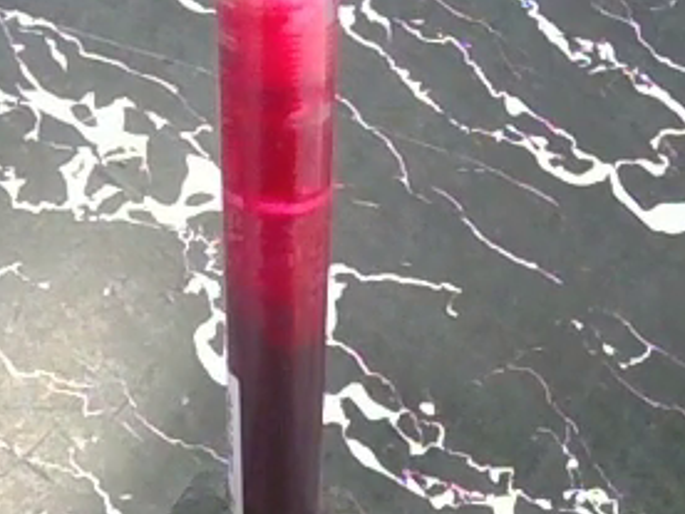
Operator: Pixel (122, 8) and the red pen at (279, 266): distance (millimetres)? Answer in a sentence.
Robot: The estimated distance from the red pen at (279, 266) to pixel (122, 8) is 277 millimetres.
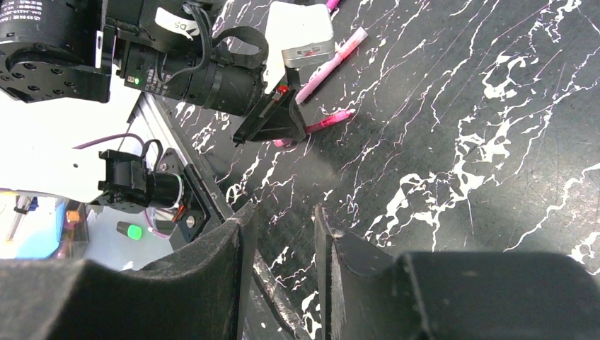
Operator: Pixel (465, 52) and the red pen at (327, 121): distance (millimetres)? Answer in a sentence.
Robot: The estimated distance from the red pen at (327, 121) to pixel (465, 52) is 158 millimetres.
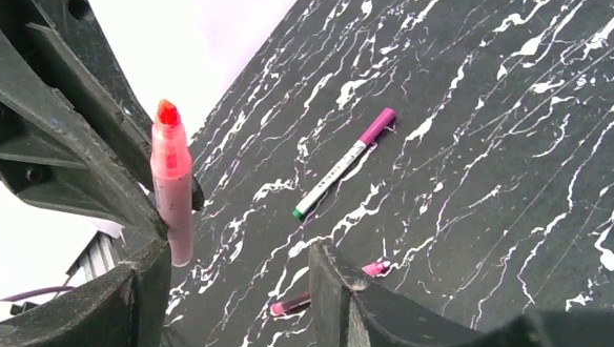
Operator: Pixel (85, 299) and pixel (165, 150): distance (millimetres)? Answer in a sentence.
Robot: The estimated distance from pixel (165, 150) to pixel (85, 299) is 39 millimetres.
